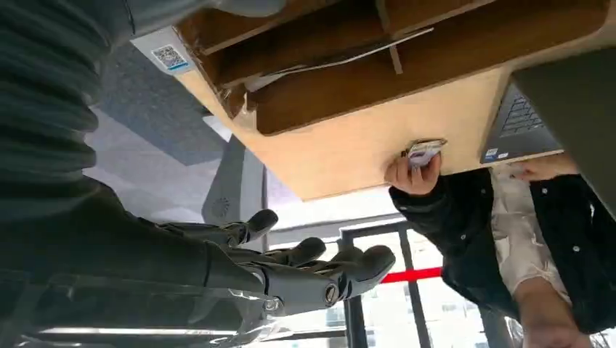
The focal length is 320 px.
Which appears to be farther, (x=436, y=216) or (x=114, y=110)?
(x=114, y=110)

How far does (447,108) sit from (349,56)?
0.310 meters

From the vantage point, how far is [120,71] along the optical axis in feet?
4.195

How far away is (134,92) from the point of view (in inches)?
54.88

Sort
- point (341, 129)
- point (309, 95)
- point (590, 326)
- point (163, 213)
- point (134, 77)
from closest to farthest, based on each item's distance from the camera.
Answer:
point (309, 95) < point (341, 129) < point (590, 326) < point (134, 77) < point (163, 213)

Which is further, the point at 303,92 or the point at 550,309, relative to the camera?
the point at 550,309

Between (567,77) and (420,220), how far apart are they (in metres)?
0.401

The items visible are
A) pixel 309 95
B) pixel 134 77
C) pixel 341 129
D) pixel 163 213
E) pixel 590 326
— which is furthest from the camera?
pixel 163 213

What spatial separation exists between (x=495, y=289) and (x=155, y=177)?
6.762 ft

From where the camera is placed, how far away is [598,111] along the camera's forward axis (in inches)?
11.70

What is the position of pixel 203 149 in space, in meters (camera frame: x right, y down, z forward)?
(-0.631, -0.159, 1.880)

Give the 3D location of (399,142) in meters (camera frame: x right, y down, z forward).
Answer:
(0.147, -0.055, 0.509)

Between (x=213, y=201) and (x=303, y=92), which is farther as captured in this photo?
(x=213, y=201)

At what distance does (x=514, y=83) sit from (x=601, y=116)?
96 millimetres

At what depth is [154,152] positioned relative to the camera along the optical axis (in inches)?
73.07

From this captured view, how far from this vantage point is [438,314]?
9.566 feet

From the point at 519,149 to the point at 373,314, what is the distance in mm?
2928

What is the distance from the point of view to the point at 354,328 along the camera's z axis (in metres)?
3.067

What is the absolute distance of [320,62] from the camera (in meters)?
0.173

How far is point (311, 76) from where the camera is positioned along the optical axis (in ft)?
0.679

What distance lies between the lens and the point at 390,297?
3114mm

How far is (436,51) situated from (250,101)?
0.399 ft

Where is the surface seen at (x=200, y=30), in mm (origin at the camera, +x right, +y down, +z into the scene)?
(-62, -84, 179)
